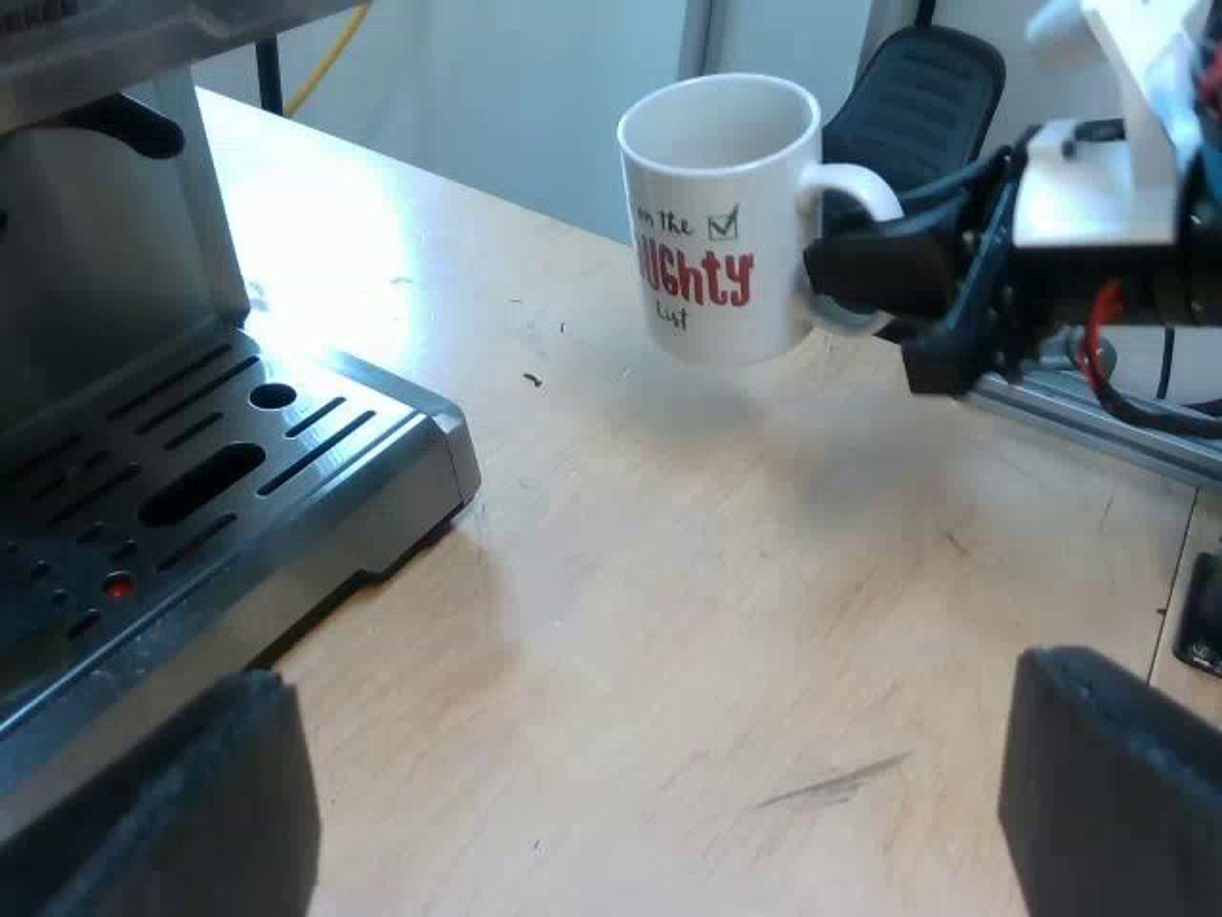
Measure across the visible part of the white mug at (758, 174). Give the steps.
Physical size ≈ 11.5 cm
Endpoints: (742, 76), (787, 351)
Size in the image = sqrt((787 - 742)^2 + (351 - 76)^2) = 279 px
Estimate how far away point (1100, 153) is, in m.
0.38
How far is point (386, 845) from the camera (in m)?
0.39
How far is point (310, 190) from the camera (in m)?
0.74
